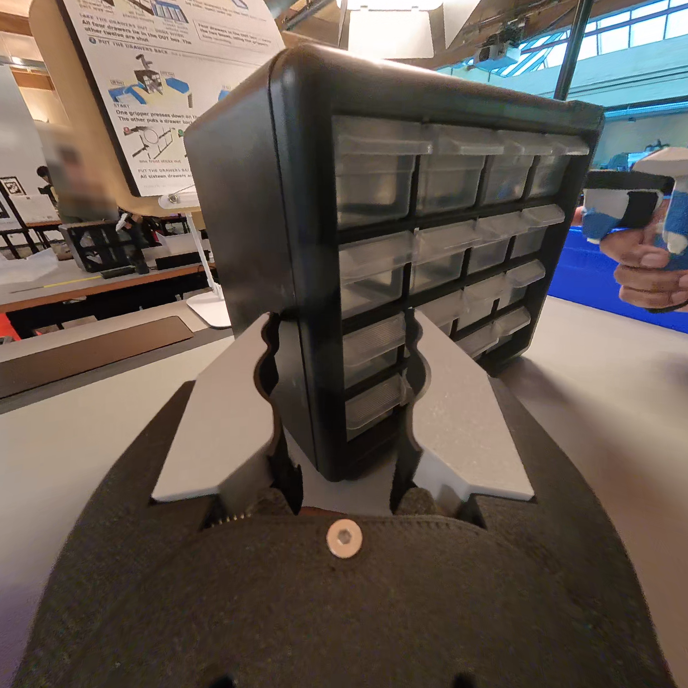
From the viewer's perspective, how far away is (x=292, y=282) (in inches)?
5.04

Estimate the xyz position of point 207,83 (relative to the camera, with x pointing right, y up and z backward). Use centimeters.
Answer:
(-19.4, 37.1, -41.0)

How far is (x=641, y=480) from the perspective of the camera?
190 millimetres

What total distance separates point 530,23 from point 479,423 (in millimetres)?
7259

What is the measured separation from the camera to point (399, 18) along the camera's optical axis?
557 mm

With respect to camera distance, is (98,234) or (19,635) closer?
(19,635)

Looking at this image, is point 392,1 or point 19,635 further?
point 392,1

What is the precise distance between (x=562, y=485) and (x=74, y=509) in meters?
0.27

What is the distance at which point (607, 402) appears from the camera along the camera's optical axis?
0.25 metres

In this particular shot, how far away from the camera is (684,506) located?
175 mm

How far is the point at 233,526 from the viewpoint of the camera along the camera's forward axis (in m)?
0.05

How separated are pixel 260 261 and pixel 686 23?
7227 mm

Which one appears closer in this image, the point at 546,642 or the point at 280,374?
the point at 546,642

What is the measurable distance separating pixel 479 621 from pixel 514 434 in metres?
0.04

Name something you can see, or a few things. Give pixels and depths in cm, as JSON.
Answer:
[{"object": "black cabinet", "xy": [261, 208], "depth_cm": 12.9}]

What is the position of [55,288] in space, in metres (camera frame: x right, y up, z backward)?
(-1.232, 0.235, -1.232)

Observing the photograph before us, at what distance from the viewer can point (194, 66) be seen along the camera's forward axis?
0.40 meters

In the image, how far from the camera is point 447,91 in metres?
0.12
